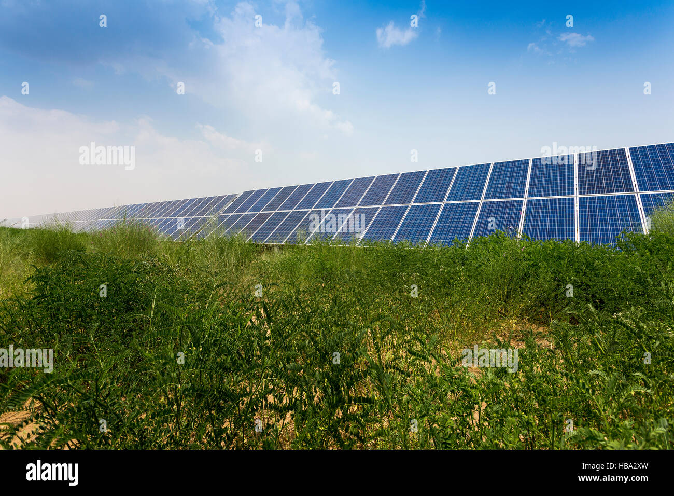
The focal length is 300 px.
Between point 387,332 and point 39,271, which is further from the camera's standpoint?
point 39,271

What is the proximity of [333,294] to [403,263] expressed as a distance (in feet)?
6.37

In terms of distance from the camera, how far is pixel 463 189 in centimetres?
1153

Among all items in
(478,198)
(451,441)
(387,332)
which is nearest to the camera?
(451,441)

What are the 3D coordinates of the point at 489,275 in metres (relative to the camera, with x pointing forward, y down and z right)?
(5.34, 0.48, 2.71)

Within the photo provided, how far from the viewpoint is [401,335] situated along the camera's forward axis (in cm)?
381

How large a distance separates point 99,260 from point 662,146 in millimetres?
15645

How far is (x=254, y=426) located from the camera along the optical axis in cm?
225

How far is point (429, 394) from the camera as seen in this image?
2.32m

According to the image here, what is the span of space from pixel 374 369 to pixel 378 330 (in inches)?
80.6

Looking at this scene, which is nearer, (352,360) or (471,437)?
(471,437)

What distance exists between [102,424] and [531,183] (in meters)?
12.3

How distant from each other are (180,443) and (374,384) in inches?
54.6

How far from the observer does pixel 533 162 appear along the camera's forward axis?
1151 centimetres

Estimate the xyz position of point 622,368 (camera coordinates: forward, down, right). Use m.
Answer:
(2.39, 0.96, 2.27)

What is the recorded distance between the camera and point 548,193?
9.74 metres

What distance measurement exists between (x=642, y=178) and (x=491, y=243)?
640cm

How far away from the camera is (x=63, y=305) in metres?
3.46

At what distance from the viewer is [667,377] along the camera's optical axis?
83.4 inches

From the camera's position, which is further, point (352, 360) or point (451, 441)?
point (352, 360)

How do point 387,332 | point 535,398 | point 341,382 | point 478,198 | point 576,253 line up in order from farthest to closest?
point 478,198 > point 576,253 > point 387,332 > point 341,382 > point 535,398

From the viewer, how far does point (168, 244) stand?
9531 mm

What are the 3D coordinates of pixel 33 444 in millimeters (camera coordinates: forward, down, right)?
(1534, 1001, -1549)
